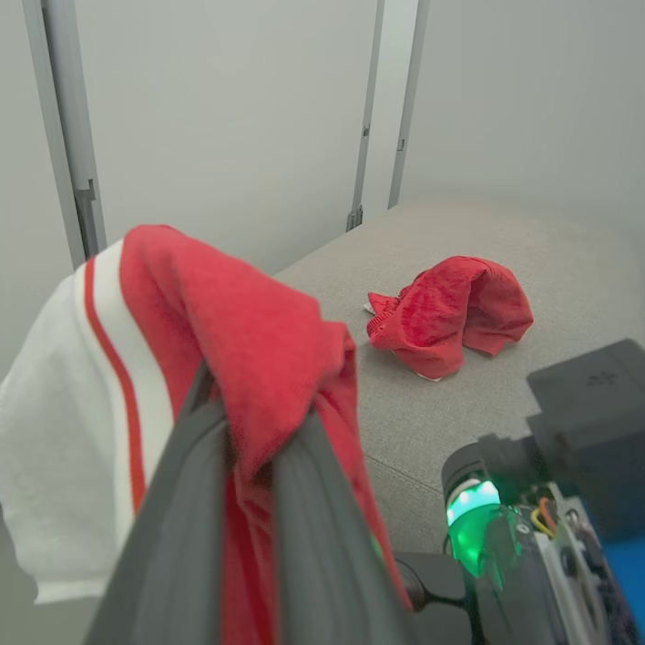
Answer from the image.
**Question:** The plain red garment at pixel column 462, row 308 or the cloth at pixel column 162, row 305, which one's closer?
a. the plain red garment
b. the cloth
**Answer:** b

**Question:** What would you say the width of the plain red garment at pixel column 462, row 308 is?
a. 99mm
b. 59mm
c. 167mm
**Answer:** a

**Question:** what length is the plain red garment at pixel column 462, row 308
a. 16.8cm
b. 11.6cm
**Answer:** a

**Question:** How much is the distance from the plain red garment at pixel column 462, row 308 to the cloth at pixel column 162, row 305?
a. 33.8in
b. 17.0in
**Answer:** b

